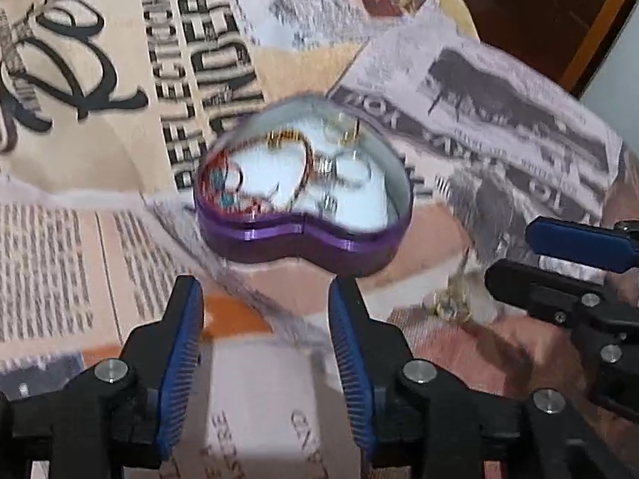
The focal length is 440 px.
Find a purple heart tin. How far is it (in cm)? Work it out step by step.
Location: (312, 139)
Edges: (198, 169), (412, 194)
Apparent size = √((412 - 198)² + (194 - 169)²) = 215 px
True size ≈ 10.1 cm
Distance = focal length · true size / apparent size = 440 · 10.1 / 215 = 20.7 cm
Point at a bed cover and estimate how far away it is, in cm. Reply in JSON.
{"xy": [62, 52], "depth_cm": 27.9}
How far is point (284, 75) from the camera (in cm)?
29.7
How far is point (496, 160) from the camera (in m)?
0.25
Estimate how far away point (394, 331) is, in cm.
9.2
